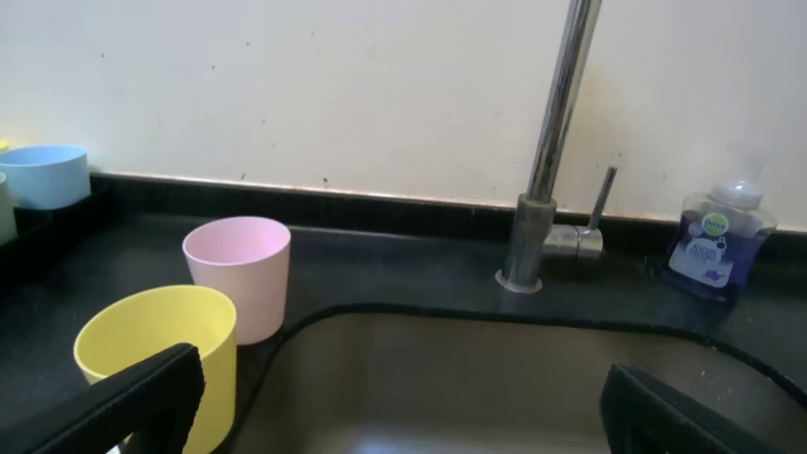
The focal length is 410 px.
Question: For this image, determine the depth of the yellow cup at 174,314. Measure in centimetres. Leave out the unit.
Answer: 25.9

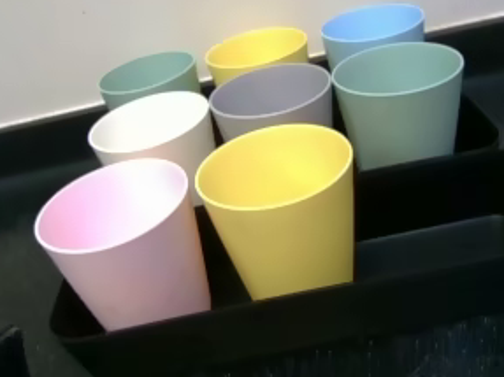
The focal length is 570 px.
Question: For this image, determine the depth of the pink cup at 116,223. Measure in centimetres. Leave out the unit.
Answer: 30.3

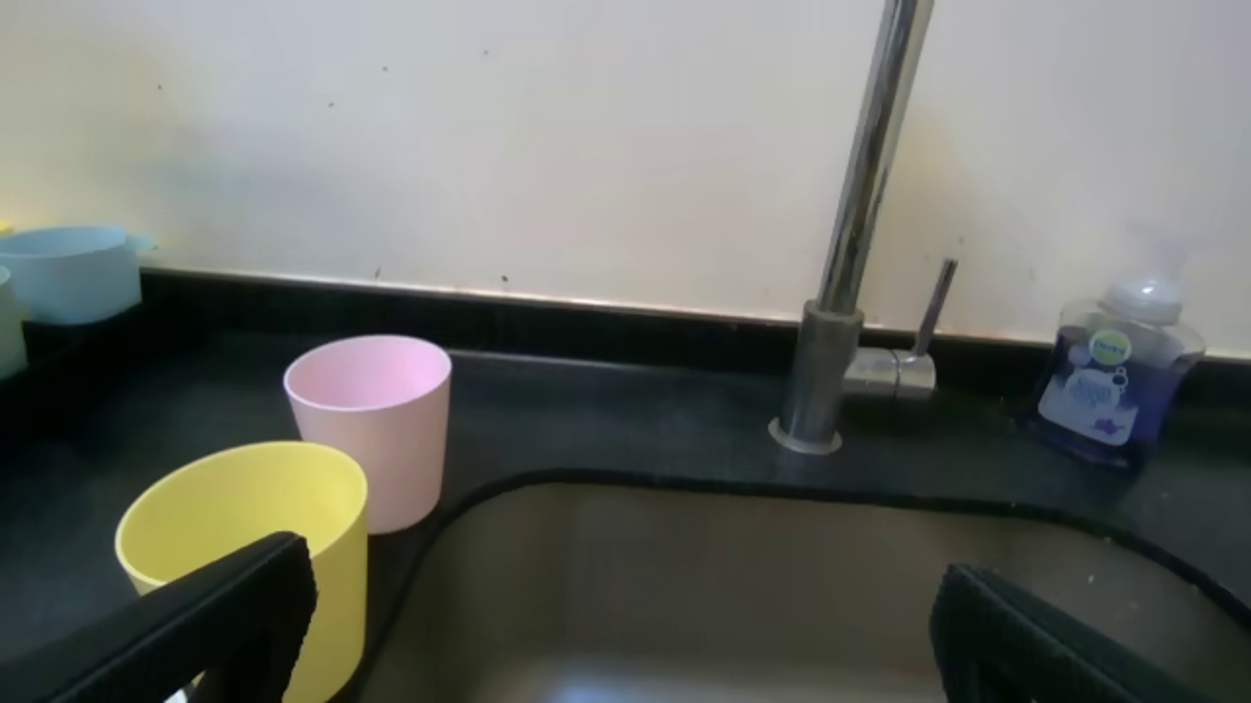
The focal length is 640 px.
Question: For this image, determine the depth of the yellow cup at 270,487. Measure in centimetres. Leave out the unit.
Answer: 25.9

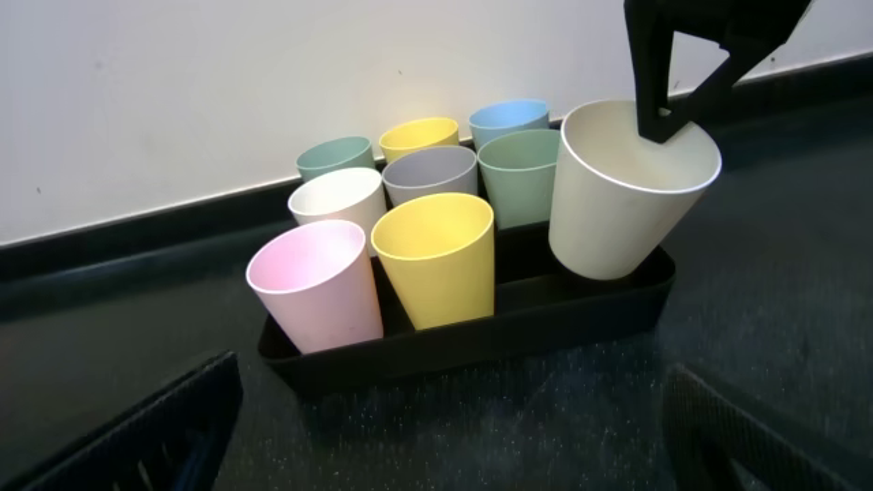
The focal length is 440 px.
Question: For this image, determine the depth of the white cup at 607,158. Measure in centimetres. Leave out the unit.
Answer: 24.0

